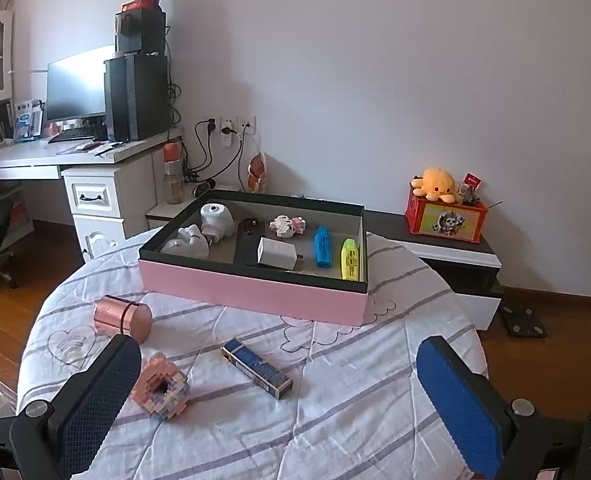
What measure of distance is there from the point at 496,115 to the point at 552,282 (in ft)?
3.29

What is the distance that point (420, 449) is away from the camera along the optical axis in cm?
21.4

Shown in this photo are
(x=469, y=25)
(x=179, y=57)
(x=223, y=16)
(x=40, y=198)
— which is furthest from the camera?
(x=40, y=198)

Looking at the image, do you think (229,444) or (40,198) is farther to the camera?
(40,198)

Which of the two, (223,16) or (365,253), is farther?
(223,16)

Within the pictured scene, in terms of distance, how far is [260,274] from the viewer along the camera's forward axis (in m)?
0.35

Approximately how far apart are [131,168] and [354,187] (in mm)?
926

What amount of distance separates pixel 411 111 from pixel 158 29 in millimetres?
1119

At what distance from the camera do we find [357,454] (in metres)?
0.21

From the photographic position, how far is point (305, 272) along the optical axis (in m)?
0.44

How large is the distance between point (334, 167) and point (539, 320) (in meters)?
1.33

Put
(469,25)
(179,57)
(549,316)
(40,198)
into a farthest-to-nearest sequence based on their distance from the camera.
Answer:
(40,198), (549,316), (179,57), (469,25)

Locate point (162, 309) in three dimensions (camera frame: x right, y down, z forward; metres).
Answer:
(-0.152, 0.080, 0.352)

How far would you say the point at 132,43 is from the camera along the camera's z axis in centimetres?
102.5

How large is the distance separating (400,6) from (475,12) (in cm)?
33.7

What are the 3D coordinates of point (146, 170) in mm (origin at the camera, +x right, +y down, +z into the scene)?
(-584, -279, 1191)

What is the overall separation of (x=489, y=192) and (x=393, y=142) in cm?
51.5

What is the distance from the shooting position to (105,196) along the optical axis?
1050 millimetres

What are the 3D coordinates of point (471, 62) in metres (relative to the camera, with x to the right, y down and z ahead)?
(0.747, -0.742, 1.099)

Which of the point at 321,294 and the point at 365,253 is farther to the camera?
the point at 365,253

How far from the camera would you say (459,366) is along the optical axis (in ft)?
0.28

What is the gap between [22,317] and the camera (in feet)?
3.75

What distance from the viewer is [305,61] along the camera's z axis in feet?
4.01
